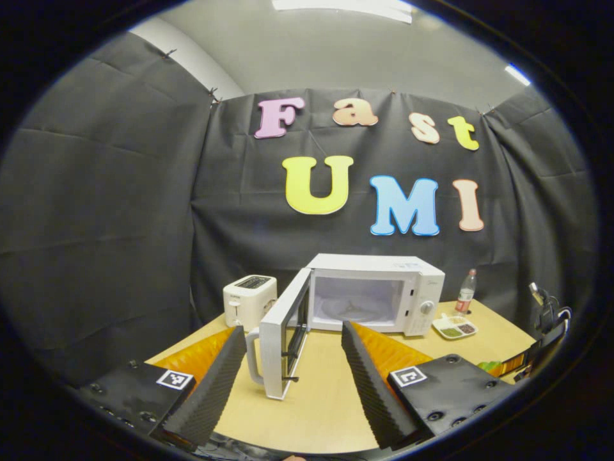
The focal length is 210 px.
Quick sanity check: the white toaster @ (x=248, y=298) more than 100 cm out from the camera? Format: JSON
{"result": false}
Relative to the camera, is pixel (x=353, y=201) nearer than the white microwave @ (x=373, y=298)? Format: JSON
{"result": false}
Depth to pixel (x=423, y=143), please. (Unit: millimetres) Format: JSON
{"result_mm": 935}
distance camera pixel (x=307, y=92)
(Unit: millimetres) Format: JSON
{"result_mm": 1057}
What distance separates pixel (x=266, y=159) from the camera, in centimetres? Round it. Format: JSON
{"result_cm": 104}
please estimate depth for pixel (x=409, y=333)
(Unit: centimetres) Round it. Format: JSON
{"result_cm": 54}
